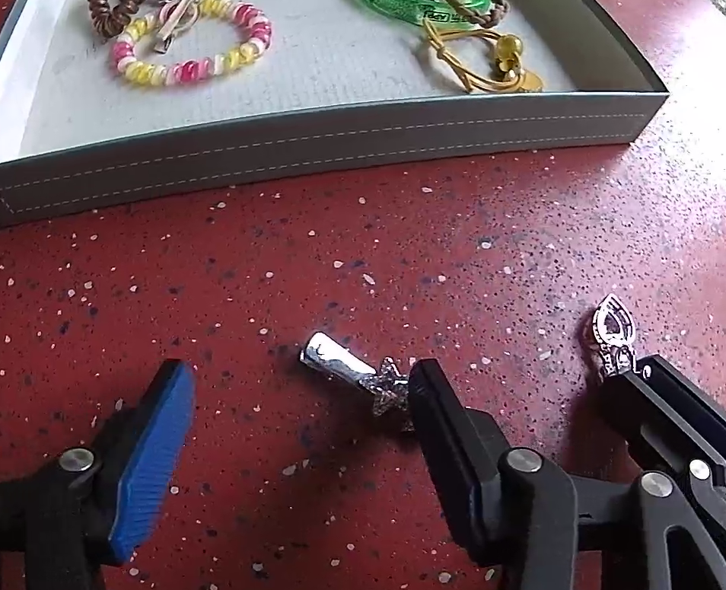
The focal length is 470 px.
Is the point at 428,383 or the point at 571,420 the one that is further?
the point at 571,420

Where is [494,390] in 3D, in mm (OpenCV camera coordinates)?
(42, 31, 144)

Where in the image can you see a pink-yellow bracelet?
(192,44)

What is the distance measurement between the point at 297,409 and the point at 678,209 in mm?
195

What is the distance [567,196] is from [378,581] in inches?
6.20

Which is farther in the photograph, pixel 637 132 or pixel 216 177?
pixel 637 132

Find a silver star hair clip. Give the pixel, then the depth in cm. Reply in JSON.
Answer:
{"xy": [355, 379], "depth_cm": 13.4}

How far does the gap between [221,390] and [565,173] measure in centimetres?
16.0

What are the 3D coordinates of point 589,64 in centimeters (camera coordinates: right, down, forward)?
(12.6, -11.8, 20.9)

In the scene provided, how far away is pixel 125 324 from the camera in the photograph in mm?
135

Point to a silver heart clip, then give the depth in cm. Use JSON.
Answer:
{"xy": [612, 330], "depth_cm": 15.5}

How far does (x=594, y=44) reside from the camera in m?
0.20

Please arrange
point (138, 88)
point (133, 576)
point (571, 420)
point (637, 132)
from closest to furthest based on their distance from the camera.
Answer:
point (133, 576)
point (571, 420)
point (138, 88)
point (637, 132)

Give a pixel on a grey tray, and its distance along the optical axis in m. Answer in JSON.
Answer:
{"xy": [294, 158], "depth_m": 0.152}

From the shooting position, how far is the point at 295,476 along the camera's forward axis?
12.7 cm

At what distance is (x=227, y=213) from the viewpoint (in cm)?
15.6

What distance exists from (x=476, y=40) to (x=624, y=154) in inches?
3.64

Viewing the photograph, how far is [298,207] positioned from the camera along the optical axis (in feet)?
0.53

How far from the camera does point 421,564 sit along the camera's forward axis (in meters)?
0.12

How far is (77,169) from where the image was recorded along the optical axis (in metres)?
0.12

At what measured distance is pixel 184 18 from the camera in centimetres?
18.2
